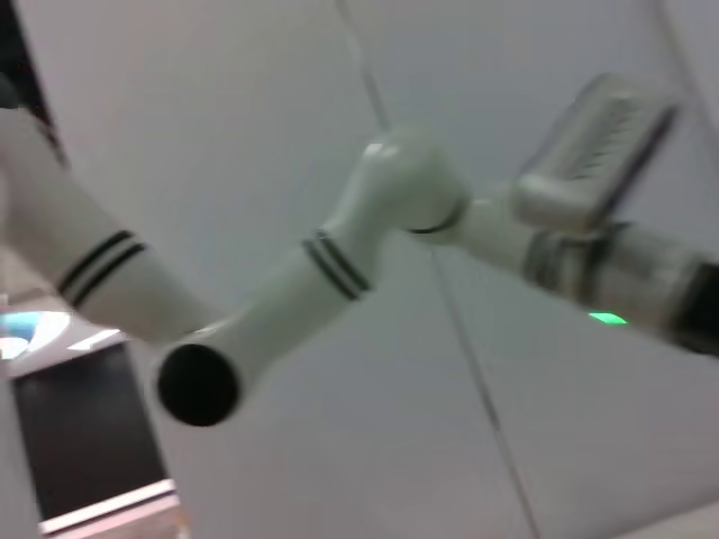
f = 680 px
**Question:** Is the surface at 29,208 nearer the camera than the surface at 72,60, or is it the reverse?
**Answer:** The surface at 29,208.

**Question:** Determine whether the surface at 364,258 is positioned farther from the camera than the surface at 155,35.
**Answer:** No.

**Question:** How far is the surface at 154,336 from me, looking through this camera (millimeters)?
**Answer:** 532mm.

**Question:** distance camera the surface at 257,61
Use millimeters.
**Answer:** 860mm.

**Question:** The surface at 499,329 is how far from the camera (millimeters)?
**Answer:** 849mm.

**Question:** So how far is the surface at 364,258 from the surface at 72,60 (millimeters)?
**Answer:** 568mm.

